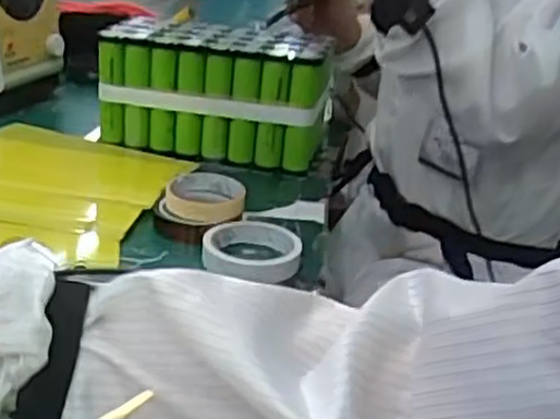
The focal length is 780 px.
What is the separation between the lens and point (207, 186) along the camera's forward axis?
84.9cm

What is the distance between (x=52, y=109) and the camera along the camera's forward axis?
1.09 meters

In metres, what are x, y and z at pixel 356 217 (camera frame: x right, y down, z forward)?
(0.108, 0.013, 1.152)

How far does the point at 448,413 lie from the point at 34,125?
0.82 m

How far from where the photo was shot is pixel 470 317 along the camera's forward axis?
0.32 meters

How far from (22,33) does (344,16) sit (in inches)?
18.03

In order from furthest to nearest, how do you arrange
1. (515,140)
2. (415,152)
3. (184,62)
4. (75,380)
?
(415,152)
(184,62)
(515,140)
(75,380)

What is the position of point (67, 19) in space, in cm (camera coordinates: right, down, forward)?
(-37.5, -33.4, 138.0)

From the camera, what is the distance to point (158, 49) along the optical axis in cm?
95.4

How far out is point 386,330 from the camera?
35.5cm

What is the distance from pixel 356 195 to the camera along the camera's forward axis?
120.8cm

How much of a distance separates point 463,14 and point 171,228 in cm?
35.5

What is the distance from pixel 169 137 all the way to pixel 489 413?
72.7cm

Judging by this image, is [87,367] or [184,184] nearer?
[87,367]

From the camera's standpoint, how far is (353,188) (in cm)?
122.3

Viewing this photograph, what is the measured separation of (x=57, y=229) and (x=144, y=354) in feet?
1.47

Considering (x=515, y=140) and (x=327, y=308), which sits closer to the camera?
(x=327, y=308)

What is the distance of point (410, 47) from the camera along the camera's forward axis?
83.5 centimetres

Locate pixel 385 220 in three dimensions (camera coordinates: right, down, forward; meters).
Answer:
(0.142, 0.017, 1.102)

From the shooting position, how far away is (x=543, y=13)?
33.28 inches

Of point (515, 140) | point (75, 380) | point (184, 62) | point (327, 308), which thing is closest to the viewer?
point (75, 380)

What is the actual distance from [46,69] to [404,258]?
1.908 feet

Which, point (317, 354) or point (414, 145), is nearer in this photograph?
point (317, 354)
